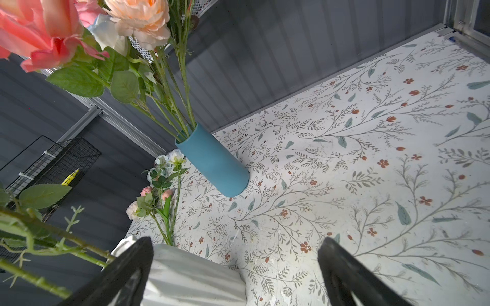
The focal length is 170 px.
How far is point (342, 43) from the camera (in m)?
0.510
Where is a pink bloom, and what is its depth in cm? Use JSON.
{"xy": [41, 29], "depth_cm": 13.5}
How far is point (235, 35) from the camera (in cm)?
53.4
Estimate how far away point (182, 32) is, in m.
0.280
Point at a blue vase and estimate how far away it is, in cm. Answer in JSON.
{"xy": [201, 148], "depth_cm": 38.6}
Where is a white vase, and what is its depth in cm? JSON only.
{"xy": [187, 281], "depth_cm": 23.8}
